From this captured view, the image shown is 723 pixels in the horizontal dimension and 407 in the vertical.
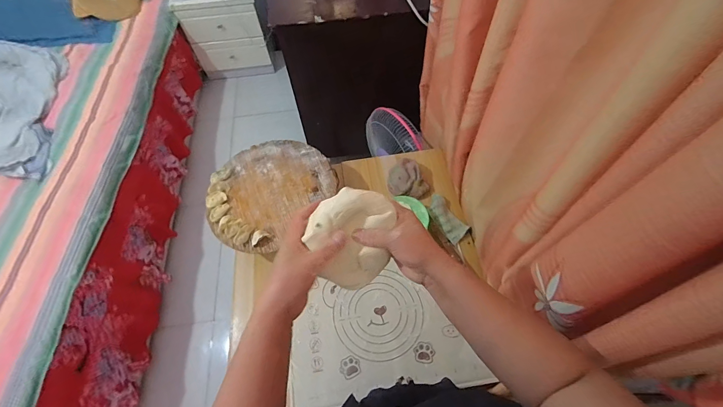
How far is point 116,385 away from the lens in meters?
1.089

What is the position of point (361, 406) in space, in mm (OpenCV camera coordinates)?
(0, 295, 467)

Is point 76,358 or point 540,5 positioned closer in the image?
point 540,5

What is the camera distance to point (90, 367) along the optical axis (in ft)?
3.310

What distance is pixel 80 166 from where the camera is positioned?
3.854ft

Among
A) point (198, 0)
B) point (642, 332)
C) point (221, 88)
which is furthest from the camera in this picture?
point (221, 88)

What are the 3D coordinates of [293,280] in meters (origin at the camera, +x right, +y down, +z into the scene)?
(-0.075, 0.085, 0.353)

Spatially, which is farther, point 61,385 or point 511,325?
point 61,385

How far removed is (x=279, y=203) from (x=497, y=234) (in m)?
0.574

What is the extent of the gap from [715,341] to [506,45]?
48.5 centimetres

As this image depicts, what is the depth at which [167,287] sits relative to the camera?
1.441m

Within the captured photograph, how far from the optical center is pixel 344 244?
0.397 metres

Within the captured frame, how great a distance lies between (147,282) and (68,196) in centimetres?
42.2

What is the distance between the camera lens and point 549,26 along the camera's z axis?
452 mm

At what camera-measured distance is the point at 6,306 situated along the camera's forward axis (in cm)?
92.6

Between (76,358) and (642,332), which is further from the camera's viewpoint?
(76,358)

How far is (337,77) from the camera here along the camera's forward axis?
1509mm

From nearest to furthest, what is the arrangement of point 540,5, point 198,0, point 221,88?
point 540,5 < point 198,0 < point 221,88

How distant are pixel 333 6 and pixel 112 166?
3.404 ft

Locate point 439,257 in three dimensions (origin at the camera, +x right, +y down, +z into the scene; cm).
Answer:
(9.4, 6.4, 38.3)

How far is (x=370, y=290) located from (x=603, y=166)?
614mm

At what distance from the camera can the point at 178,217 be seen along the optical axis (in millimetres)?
1555

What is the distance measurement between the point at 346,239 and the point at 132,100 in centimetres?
149.6
